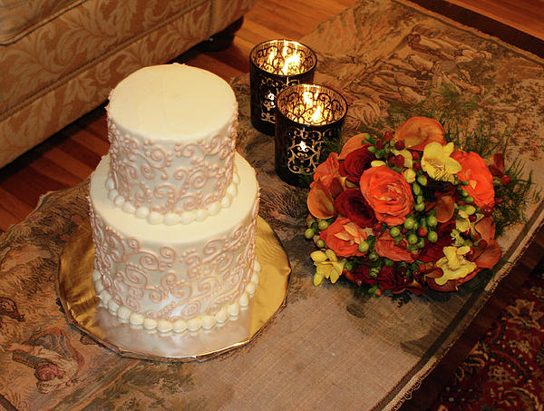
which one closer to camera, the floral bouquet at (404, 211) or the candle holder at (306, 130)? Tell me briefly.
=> It looks like the floral bouquet is nearer.
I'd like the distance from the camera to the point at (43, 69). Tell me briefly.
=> It's roughly 126.3 centimetres from the lens.
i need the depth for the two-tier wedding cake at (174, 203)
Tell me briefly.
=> Its depth is about 85.0 centimetres.
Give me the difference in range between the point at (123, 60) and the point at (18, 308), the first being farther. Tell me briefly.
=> 47.7 centimetres behind.
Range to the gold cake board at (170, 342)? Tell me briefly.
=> It's roughly 90.2 centimetres from the lens.
